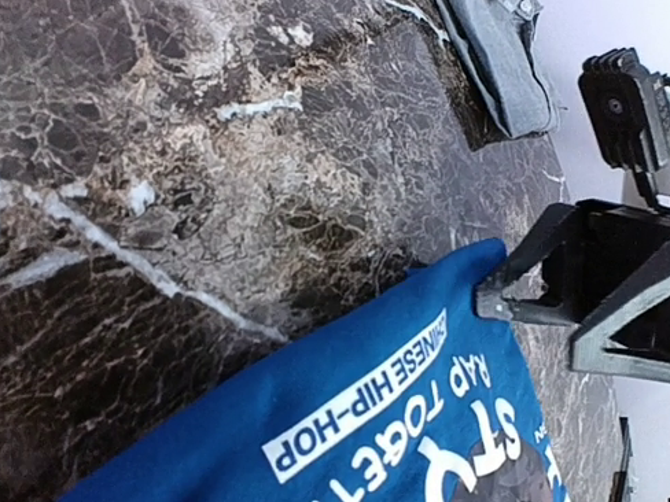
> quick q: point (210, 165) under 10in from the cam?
yep
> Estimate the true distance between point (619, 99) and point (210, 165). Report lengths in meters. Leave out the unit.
0.171
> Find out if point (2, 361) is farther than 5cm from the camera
yep
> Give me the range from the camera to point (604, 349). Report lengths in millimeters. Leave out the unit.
151
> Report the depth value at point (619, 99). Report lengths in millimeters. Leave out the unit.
174
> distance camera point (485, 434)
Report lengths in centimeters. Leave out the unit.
17.4
